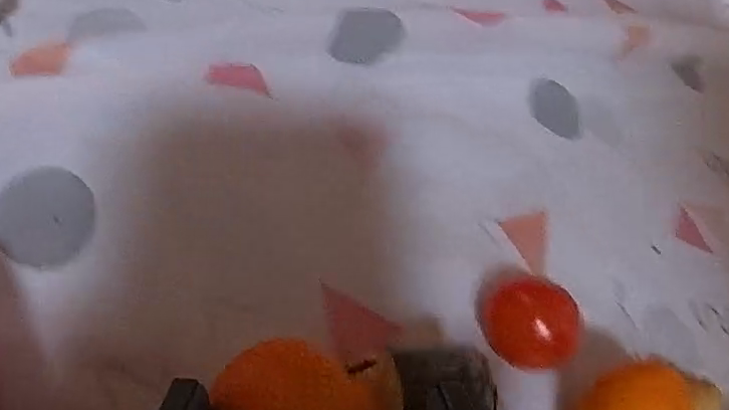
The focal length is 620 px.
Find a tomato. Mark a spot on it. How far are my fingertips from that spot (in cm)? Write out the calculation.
Where the fingertips would meet: pixel (315, 394), depth ≈ 13.1 cm
Tomato: pixel (530, 320), depth ≈ 16.8 cm
Forward = object depth − fingertip depth = 16.8 − 13.1 = 3.7 cm
Right of the fingertips ≈ 6.1 cm
Down from the fingertips ≈ -1.0 cm
Distance = √(forward² + right² + down²) = √(3.7² + 6.1² + (-1.0)²) = 7.2 cm
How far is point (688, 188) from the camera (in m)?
0.267
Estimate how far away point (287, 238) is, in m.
0.180
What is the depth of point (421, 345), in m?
0.173
